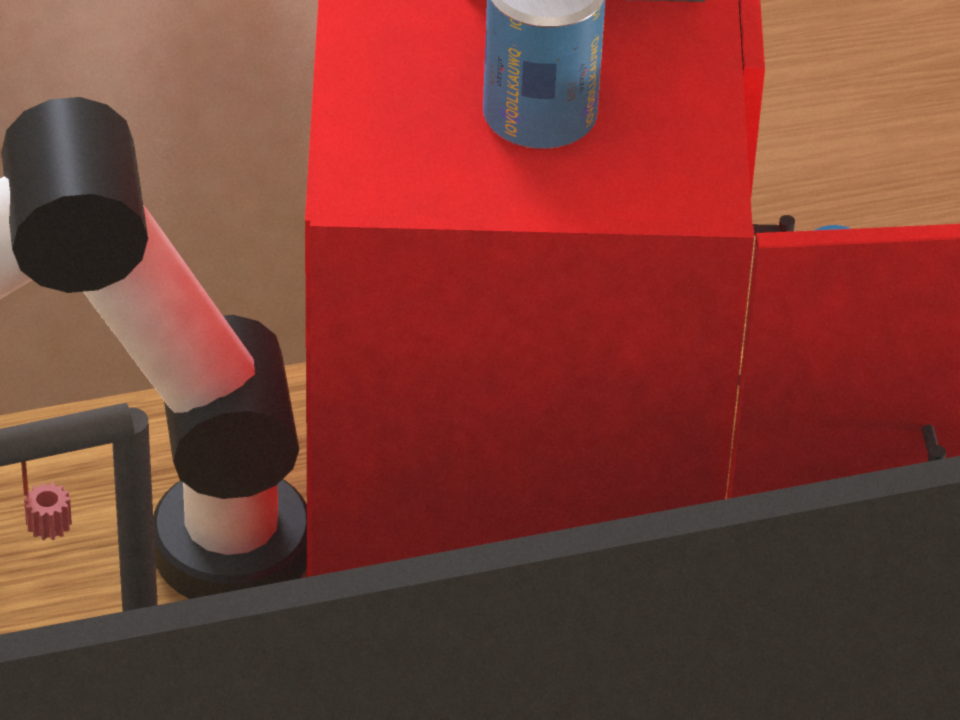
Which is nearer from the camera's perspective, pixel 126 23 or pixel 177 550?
pixel 177 550

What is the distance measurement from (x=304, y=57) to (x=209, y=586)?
62.9 centimetres

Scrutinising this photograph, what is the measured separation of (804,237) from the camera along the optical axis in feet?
7.68

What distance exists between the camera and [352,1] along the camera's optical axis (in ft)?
8.17

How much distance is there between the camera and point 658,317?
7.838ft

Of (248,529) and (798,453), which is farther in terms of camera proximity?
(248,529)

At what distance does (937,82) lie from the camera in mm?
4206

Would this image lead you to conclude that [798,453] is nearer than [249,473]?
Yes

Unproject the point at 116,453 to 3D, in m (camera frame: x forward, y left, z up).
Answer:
(2.387, 0.232, -0.060)

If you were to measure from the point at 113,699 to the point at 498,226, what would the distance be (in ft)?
1.39

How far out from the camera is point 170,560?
275.3 cm

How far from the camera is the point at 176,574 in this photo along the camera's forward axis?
2.75 metres

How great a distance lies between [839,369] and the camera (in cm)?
241.9

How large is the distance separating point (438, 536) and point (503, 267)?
0.26 m

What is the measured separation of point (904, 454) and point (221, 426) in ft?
1.61

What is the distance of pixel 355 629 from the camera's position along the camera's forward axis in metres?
2.12

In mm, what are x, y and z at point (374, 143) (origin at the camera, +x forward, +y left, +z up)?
(2392, 68, 139)
